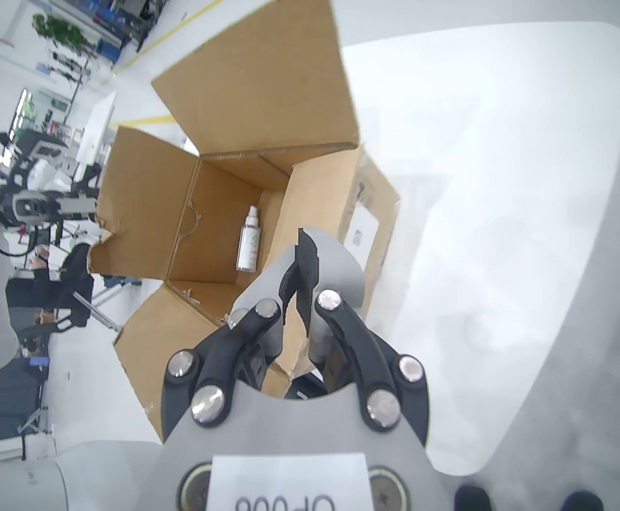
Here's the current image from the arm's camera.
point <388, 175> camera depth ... 0.359 m
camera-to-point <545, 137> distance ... 0.245 m
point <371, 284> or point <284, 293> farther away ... point <371, 284>
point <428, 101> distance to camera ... 0.338 m
